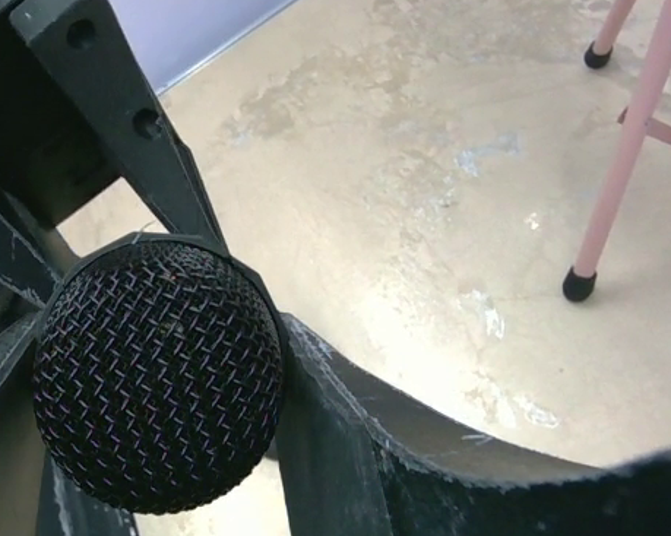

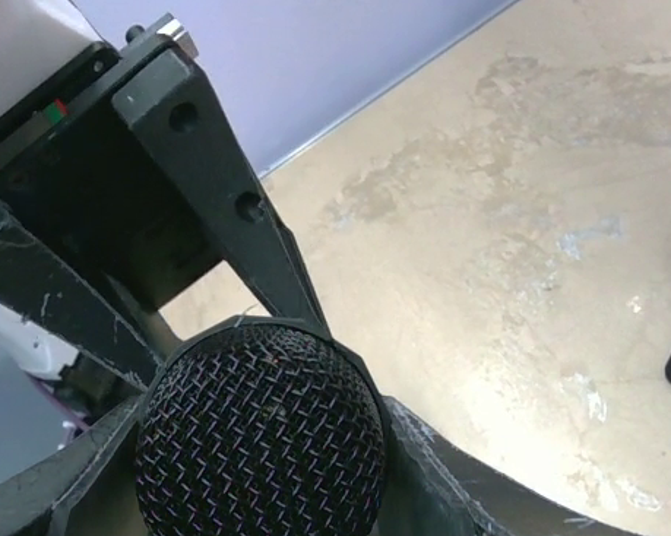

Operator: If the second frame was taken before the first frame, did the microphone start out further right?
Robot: yes
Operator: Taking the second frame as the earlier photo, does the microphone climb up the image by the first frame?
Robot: yes
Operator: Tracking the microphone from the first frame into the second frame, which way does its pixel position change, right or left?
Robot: right
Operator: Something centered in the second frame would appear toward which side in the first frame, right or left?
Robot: left
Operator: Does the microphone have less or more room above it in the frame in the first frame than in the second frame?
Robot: less
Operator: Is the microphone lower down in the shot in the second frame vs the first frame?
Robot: yes
